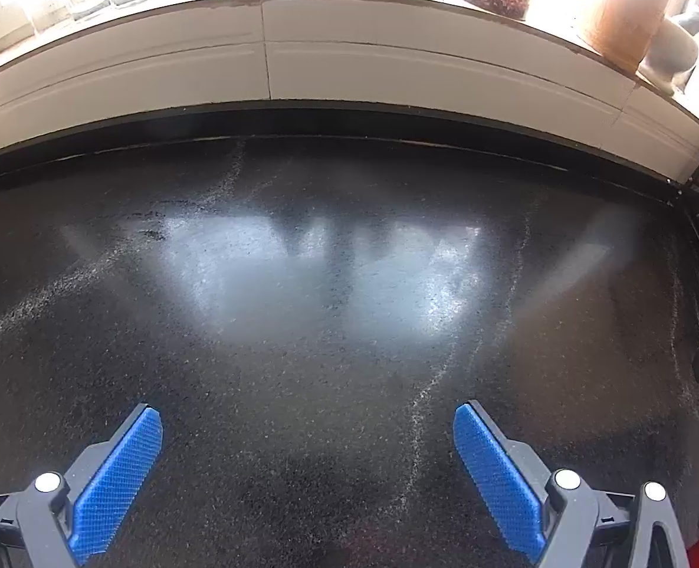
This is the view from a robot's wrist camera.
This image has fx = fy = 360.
Operator: Is it the surface at 166,12 or the surface at 16,434 that's closer to the camera?
Robot: the surface at 16,434
Operator: Is the surface at 489,224 farther from the camera than the surface at 429,380? Return a boolean.
Robot: true
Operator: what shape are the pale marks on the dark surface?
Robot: they're thin, uneven, wavy streaks.
Operator: Judge whether the surface at 384,340 lies more than 40cm away from the camera. Return a boolean.
Robot: false
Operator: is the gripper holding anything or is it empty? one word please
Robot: empty
Operator: How far does the black worktop at pixel 302,299 lie from the point of view of this shot?
Robot: around 29.1cm
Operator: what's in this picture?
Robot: an open gripper with two blue-padded fingers over a shiny dark surface, with a pale wall and a bright ledge with some items on it behind.
